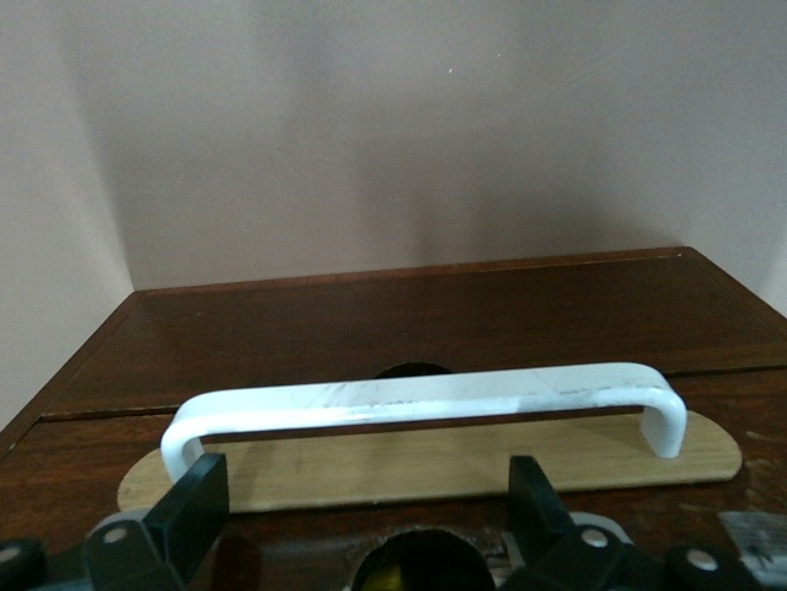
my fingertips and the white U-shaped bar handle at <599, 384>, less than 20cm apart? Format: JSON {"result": true}
